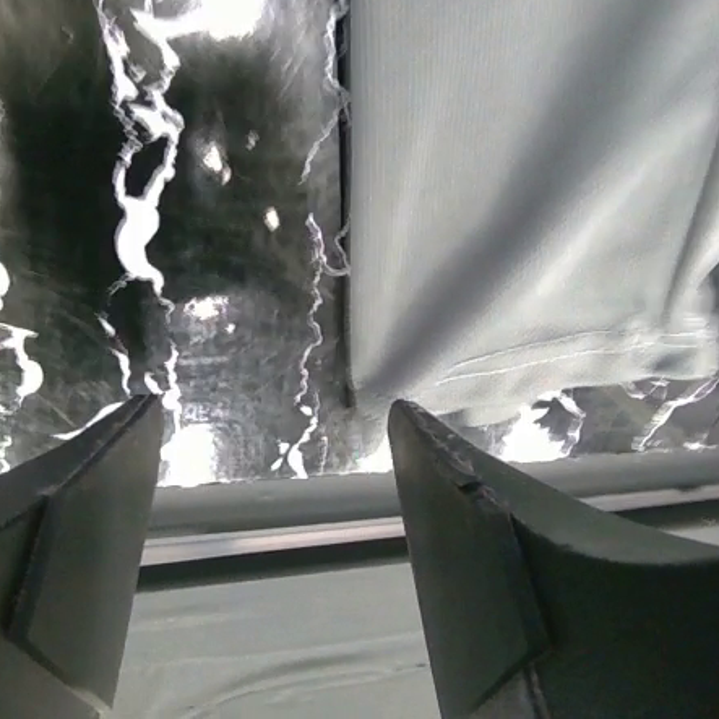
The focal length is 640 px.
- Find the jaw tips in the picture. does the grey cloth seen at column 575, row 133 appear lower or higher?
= higher
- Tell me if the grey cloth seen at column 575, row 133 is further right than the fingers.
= yes
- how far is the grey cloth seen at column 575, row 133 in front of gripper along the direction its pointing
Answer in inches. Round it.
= 2
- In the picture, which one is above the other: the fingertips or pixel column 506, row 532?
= the fingertips
